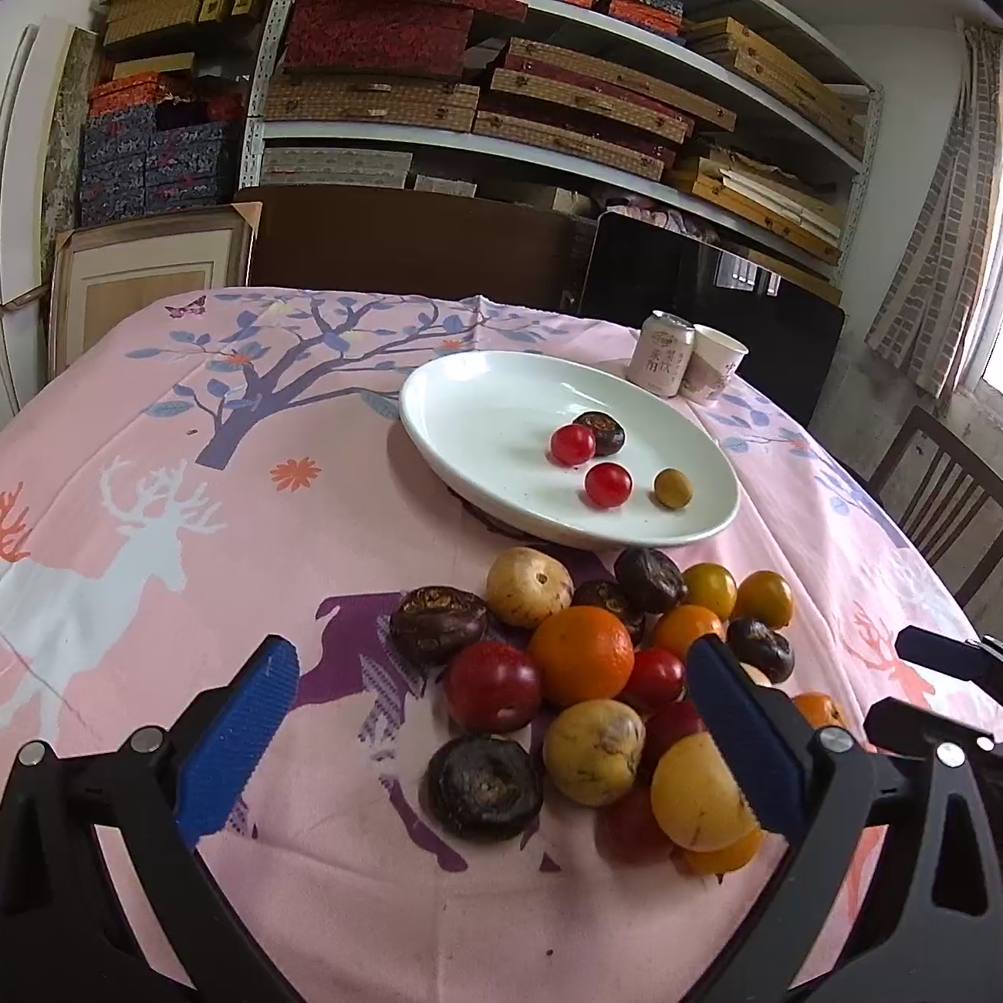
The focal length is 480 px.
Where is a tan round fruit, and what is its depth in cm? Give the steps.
Location: (530, 586)
Endpoints: (513, 626), (544, 553)
Size in the image = √((544 − 513)² + (626 − 553)²) = 79 px
Real size ≈ 3.7 cm
Depth = focal length × real size ÷ size in the image = 480 × 3.7 ÷ 79 = 22.5 cm
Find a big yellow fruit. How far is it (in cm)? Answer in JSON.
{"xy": [701, 809], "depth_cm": 11.3}
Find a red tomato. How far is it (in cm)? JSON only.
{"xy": [491, 687], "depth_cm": 16.3}
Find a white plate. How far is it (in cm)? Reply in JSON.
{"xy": [483, 416], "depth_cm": 36.8}
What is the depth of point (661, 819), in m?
0.123
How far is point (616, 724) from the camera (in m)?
0.152
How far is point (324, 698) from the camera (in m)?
0.176
